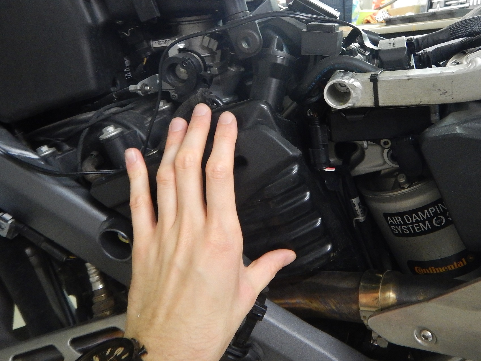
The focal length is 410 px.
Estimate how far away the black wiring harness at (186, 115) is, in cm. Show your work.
Edge pixels: (156, 148), (219, 98)
True span ≈ 8.5 cm
Span in the image = √((219 - 156)² + (148 - 98)²) = 80 px
Distance from the camera = focal length × true span / span in the image = 410 × 8.5 / 80 = 43.6 cm
